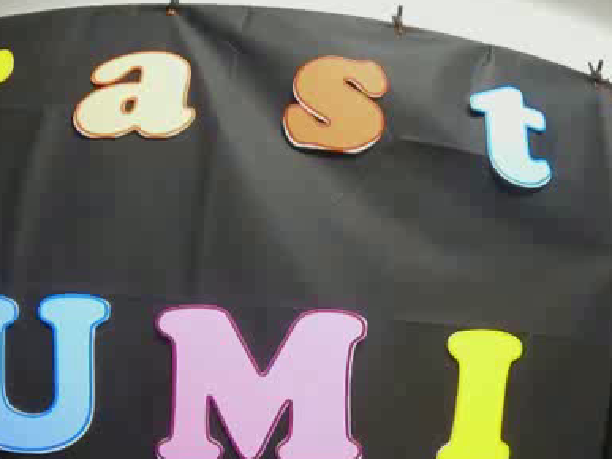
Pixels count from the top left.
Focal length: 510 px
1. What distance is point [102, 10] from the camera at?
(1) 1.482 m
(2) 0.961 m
(2)
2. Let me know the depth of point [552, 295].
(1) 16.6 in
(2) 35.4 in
(2)
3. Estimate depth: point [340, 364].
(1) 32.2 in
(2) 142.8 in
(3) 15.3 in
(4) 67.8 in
(1)
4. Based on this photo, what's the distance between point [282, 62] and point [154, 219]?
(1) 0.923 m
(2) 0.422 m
(2)
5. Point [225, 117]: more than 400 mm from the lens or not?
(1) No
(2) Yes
(2)
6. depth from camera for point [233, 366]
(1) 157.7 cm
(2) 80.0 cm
(2)
